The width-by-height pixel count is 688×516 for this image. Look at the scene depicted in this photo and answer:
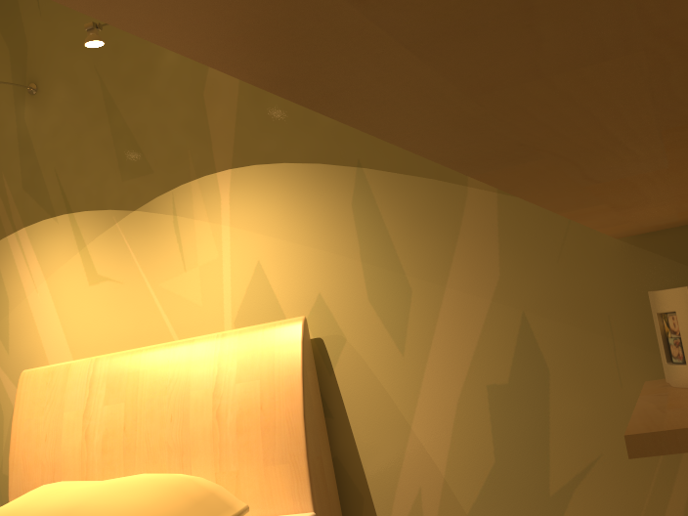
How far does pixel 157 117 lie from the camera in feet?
8.76

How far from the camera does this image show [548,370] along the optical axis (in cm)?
222

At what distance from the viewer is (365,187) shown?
2.42 meters

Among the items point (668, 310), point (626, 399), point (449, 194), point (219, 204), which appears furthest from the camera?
point (219, 204)

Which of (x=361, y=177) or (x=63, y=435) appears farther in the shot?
(x=63, y=435)

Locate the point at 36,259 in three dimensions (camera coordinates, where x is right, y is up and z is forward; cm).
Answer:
(-101, -1, 284)

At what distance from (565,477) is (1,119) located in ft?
6.91

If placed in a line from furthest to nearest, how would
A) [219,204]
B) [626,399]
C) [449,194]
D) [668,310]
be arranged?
[219,204]
[449,194]
[626,399]
[668,310]

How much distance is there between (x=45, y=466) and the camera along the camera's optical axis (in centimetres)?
260

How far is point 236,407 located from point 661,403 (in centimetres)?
115

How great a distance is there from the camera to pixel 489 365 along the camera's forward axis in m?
2.28

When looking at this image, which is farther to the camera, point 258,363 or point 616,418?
point 258,363

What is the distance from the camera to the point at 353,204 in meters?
2.43

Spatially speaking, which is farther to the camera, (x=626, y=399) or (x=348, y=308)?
(x=348, y=308)

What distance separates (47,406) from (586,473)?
1611 mm

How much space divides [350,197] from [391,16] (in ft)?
6.96

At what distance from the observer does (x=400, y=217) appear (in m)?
2.38

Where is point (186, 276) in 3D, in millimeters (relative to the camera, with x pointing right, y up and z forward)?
(-479, -55, 2626)

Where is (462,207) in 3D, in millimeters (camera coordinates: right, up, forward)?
(316, 134, 2313)

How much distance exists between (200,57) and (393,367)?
210cm

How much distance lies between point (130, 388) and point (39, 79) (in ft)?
3.51

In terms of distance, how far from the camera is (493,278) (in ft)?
7.48

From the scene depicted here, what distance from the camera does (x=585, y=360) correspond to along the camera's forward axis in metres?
2.19
